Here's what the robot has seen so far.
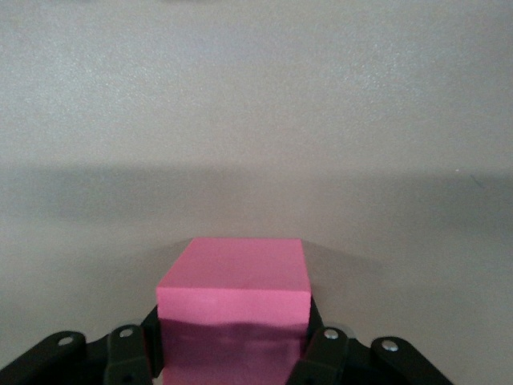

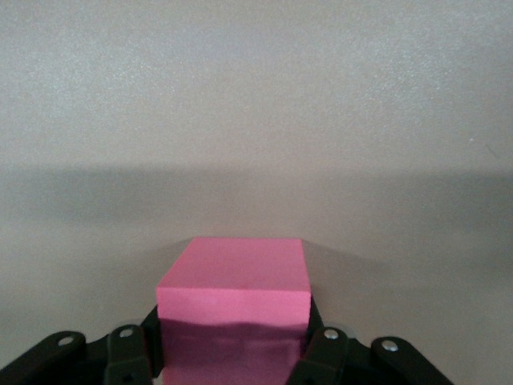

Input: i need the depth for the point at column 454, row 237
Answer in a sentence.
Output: The camera is 16.5 cm from the point at column 454, row 237.
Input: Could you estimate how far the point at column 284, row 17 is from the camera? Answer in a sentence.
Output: The camera is 14.9 cm from the point at column 284, row 17.
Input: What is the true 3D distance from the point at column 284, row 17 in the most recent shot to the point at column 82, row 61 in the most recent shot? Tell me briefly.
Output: Somewhere around 10.5 cm.
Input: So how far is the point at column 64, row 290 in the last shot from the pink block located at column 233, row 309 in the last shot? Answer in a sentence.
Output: I'd say 12.9 cm.
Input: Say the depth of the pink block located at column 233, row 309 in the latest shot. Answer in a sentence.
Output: It's roughly 11.8 cm from the lens.
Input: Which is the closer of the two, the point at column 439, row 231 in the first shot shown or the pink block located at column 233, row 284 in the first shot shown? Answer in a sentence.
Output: It's the pink block located at column 233, row 284 in the first shot shown.
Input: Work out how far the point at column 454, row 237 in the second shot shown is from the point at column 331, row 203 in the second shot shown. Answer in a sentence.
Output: I'd say 6.8 cm.
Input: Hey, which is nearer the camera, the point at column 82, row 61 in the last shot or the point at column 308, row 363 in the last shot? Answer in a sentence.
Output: I'd say the point at column 308, row 363 in the last shot.
